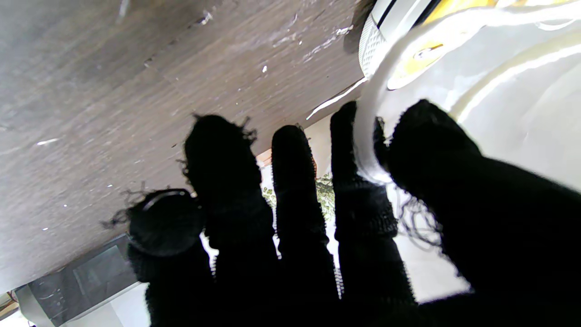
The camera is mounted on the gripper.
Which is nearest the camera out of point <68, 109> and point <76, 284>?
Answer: point <68, 109>
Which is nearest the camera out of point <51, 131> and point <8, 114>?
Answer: point <8, 114>
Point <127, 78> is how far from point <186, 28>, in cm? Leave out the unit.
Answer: 3.8
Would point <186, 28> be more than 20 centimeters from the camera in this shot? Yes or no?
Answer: No.
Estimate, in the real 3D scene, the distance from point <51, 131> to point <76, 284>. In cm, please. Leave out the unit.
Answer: 59.2
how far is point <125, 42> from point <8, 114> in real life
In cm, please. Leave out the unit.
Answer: 5.7
